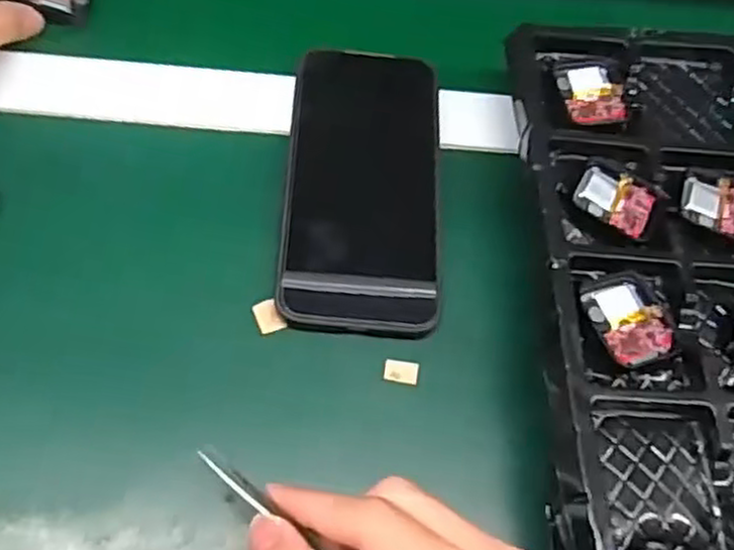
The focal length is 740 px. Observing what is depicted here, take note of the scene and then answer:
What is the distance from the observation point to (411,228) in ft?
1.215

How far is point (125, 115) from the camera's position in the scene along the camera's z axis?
38.7cm

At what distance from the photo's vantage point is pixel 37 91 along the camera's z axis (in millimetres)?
376

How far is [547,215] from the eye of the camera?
13.36 inches

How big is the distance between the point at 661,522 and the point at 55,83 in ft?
1.148

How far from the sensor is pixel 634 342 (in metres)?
0.328

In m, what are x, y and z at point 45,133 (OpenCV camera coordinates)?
(-0.167, -0.075, 0.372)

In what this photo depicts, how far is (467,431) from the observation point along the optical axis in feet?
1.122

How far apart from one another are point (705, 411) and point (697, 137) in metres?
0.156

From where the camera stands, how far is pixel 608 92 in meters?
0.392

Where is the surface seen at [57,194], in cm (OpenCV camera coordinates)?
(-15.9, -4.3, 36.9)

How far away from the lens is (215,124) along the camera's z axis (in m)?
0.400

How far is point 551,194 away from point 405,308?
0.284ft

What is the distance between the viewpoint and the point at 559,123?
378 mm

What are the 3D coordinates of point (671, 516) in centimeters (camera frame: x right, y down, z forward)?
(11.8, 9.2, 30.3)

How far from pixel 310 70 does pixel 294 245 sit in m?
0.108
